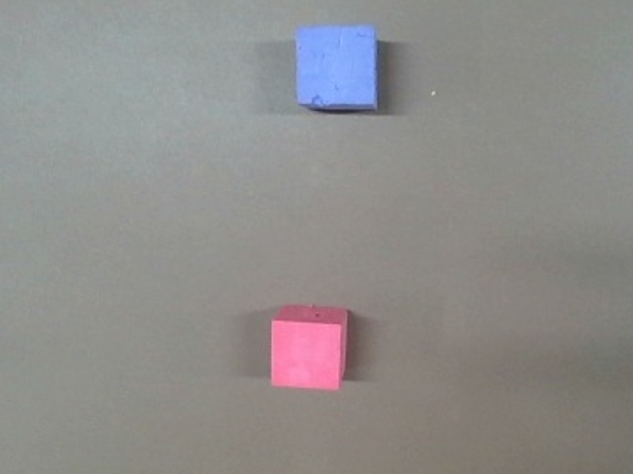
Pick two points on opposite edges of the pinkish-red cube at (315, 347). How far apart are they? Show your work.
Actual span ≈ 6.2 cm
Opposite edges: (272, 344), (344, 349)
Apparent span = √((344 − 272)² + (349 − 344)²) = 72 px
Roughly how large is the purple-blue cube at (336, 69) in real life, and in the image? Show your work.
Actual span ≈ 6.2 cm
Opposite edges: (336, 27), (336, 110)
Apparent span = 110 − 27 = 83 px
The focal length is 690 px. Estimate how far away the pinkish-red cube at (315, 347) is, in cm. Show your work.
Depth = focal length × actual span ÷ apparent span = 690 × 6.2 ÷ 72 = 59.4 cm
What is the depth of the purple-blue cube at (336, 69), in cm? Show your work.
Depth = focal length × actual span ÷ apparent span = 690 × 6.2 ÷ 83 = 51.5 cm
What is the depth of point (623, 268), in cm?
61.7
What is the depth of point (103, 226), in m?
0.624
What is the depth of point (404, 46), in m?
0.582
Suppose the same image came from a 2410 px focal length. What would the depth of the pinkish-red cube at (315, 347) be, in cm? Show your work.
Depth = focal length × actual span ÷ apparent span = 2410 × 6.2 ÷ 72 = 207.5 cm
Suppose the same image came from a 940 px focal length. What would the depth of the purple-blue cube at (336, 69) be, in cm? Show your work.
Depth = focal length × actual span ÷ apparent span = 940 × 6.2 ÷ 83 = 70.2 cm
